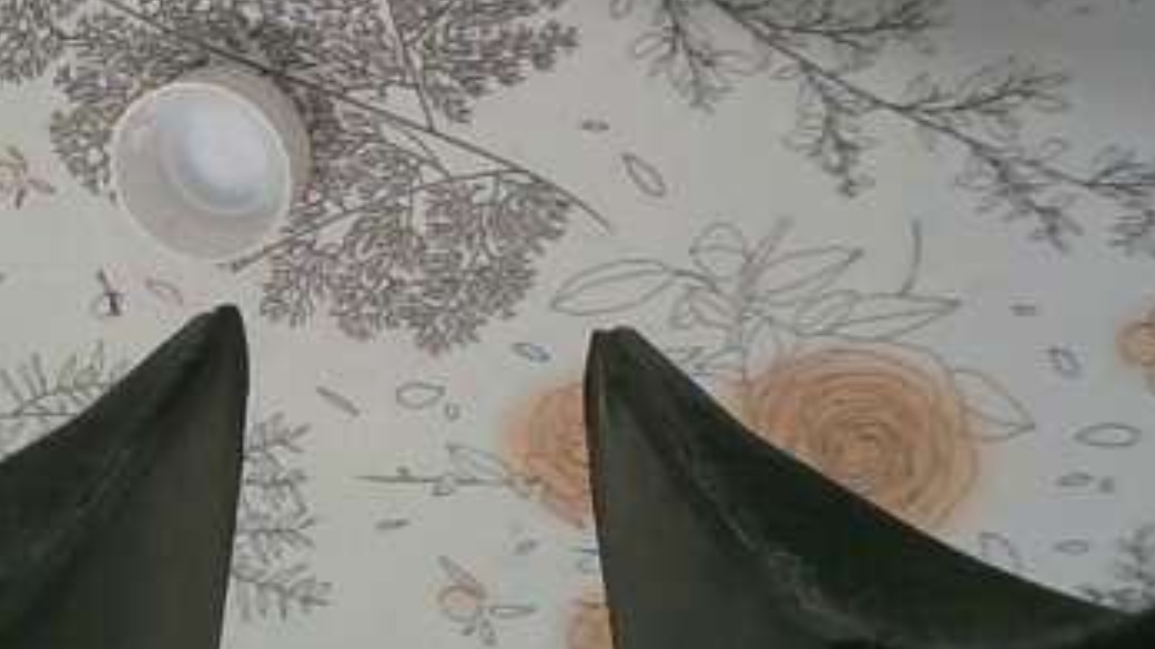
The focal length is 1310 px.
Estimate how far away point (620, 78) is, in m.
0.206
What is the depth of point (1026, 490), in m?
0.214
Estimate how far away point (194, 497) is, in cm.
11.3
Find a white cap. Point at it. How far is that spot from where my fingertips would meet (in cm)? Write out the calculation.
Where the fingertips would meet: at (413, 346), depth ~ 14.9 cm
White cap: at (211, 151), depth ~ 21.5 cm
Forward = object depth - fingertip depth = 21.5 - 14.9 = 6.6 cm
Right of the fingertips ~ -3.4 cm
Down from the fingertips ~ -2.3 cm
Distance = sqrt(forward**2 + right**2 + down**2) = sqrt(6.6**2 + (-3.4)**2 + (-2.3)**2) = 7.8 cm
